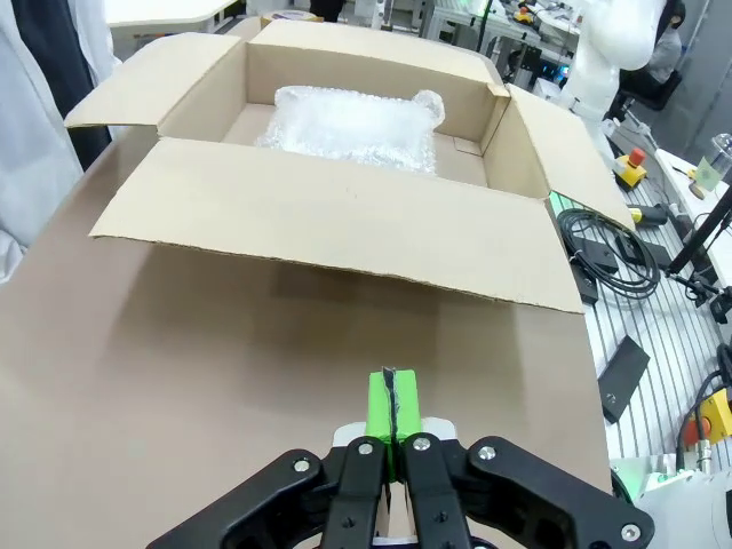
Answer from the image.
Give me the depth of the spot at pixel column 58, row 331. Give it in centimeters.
29.4 centimetres

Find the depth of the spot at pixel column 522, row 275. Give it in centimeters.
26.6 centimetres

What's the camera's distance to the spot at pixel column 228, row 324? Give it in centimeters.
33.2 centimetres

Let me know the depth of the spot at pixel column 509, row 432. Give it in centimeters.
31.0 centimetres

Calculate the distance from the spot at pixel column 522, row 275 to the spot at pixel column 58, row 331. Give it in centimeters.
38.1 centimetres

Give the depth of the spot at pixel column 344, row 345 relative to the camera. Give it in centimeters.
33.9 centimetres

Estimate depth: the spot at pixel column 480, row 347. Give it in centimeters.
35.8 centimetres

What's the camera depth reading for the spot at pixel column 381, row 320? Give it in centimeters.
35.9 centimetres

